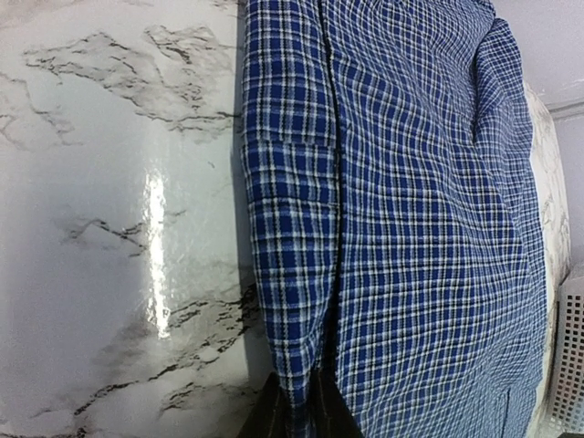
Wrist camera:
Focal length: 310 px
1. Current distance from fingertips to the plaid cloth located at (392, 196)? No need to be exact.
0.08 metres
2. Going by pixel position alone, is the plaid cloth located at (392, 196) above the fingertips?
yes
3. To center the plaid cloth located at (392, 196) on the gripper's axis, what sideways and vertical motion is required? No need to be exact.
0.04 metres right; 0.05 metres up
